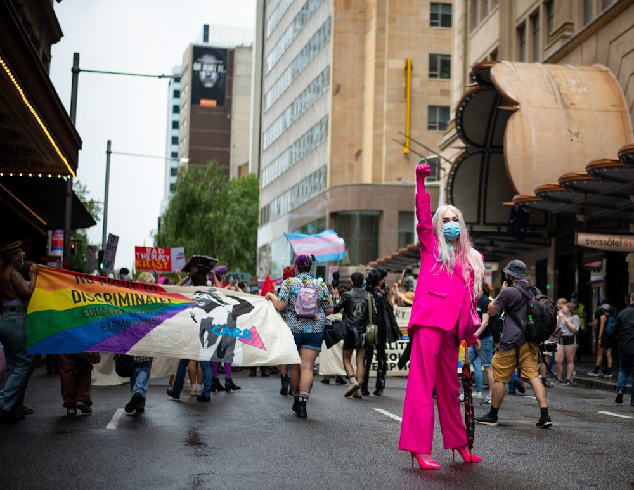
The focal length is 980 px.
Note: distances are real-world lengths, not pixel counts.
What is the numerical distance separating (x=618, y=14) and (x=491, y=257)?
45.2ft

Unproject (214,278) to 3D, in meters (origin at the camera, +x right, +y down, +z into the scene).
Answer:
(-1.48, 0.49, 14.14)

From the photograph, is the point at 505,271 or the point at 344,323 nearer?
the point at 505,271

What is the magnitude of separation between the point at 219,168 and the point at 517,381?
63.7m

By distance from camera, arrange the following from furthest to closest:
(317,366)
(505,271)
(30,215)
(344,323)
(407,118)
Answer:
1. (407,118)
2. (30,215)
3. (317,366)
4. (344,323)
5. (505,271)

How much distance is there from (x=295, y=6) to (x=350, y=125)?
58.4 ft

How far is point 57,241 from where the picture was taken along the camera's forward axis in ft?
124

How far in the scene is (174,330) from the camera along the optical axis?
11.7m

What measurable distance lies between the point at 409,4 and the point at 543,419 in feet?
179

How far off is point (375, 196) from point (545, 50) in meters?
27.4

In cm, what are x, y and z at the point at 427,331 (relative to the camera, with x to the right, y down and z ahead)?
(85, 66, 748)

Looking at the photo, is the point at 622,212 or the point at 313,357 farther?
the point at 622,212

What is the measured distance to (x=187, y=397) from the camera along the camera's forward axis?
13891 millimetres

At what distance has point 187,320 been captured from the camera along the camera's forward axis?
11836 mm

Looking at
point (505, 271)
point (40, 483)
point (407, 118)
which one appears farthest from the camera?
point (407, 118)

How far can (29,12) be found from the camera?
26578 mm

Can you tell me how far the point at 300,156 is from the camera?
71.6 m

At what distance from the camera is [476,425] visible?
35.5 feet

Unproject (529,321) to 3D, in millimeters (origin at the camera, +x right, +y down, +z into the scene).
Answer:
(2315, 828, 10625)

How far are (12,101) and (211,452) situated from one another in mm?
7372

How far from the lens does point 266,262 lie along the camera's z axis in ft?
258

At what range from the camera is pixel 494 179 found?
3350 cm

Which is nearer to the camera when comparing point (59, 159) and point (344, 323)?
point (344, 323)
